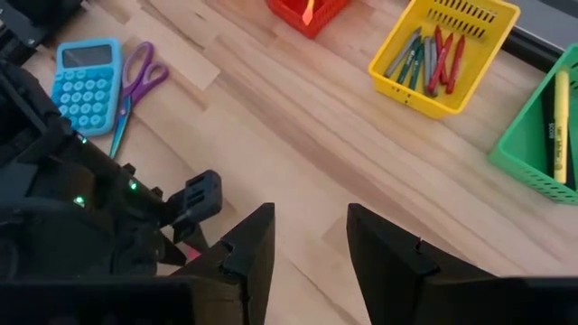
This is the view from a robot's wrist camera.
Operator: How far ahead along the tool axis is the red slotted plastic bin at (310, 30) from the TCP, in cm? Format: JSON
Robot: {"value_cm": 34.7}
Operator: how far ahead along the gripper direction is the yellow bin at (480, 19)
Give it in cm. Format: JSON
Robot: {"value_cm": 30.7}
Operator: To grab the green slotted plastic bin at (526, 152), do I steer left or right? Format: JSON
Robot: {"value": "right"}
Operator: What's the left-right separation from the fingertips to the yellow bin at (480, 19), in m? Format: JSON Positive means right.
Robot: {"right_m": 0.231}
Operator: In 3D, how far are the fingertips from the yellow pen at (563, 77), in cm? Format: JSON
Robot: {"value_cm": 39.1}
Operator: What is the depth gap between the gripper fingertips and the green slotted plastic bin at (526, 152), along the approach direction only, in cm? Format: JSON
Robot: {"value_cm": 23.2}
